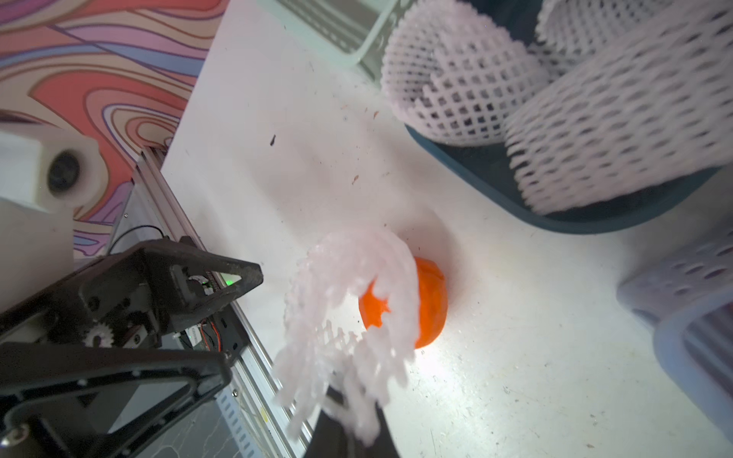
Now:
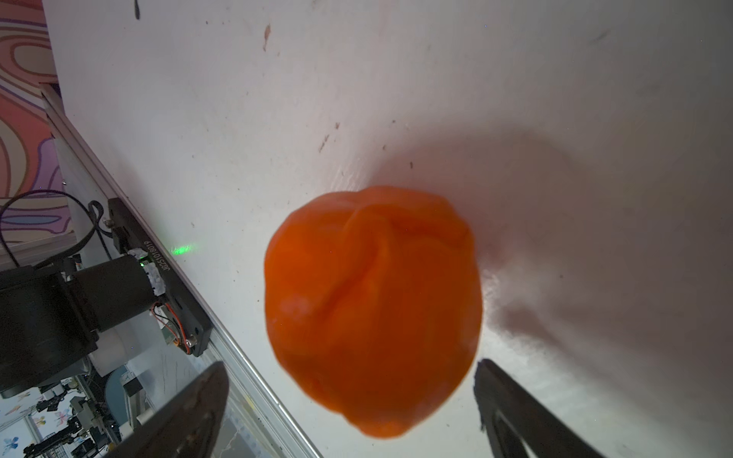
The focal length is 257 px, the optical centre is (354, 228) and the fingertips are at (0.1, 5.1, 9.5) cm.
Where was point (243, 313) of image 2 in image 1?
[280, 329]
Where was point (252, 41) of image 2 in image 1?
[345, 179]
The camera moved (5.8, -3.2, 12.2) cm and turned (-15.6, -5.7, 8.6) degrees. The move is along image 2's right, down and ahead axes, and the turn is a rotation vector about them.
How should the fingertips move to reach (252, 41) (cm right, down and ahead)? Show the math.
Match in image 1: (345, 179)
Lens distortion: small
With the camera's turn undone = (345, 179) rotated by (15.6, 5.7, -8.6) degrees = (357, 101)
Shift in x = 357 − 252 = 105 px
Pixels from centre = 357 − 354 = 3 px
Depth = (focal length × move right − pixels from centre × move ahead) / shift = (257 × 5.8 − 3 × 12.2) / 105 = (1490.6 − 36.6) / 105 = 1454 / 105 = 13.8 cm
Right of the camera ≈ -5.5 cm
Down from the camera ≈ -9.4 cm
Offset = (right, down, depth) − fingertips = (-5.5, -9.4, 13.8) − (0.1, 5.1, 9.5) = (-5.6, -14.5, 4.3) cm
Between the fingers? no
